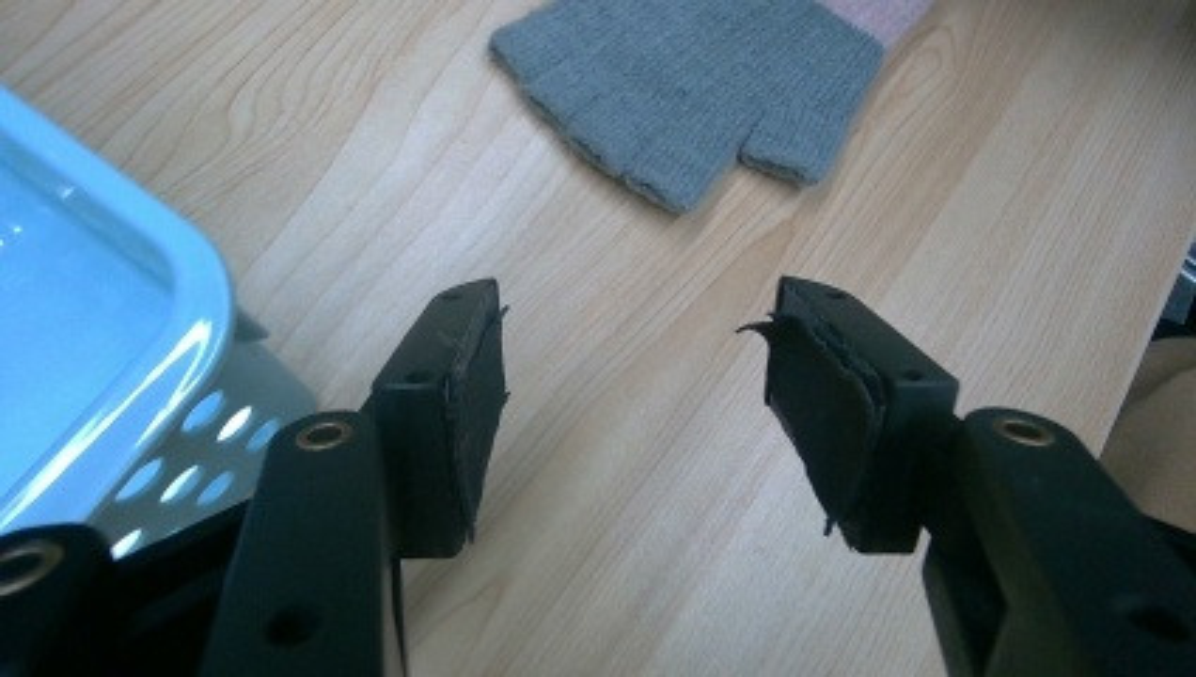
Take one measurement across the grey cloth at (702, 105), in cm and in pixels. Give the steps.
Physical size ≈ 11.0 cm
Edge pixels: (537, 105), (858, 105)
Size in pixels = 858 - 537 = 321 px
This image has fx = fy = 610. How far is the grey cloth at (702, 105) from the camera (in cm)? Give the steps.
Distance = focal length · physical size / size in pixels = 610 · 11.0 / 321 = 20.9 cm
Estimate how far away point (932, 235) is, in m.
0.210
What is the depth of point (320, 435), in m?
0.075
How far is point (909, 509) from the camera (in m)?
0.080
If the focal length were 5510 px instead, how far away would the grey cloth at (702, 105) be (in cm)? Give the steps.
Distance = focal length · physical size / size in pixels = 5510 · 11.0 / 321 = 188.8 cm
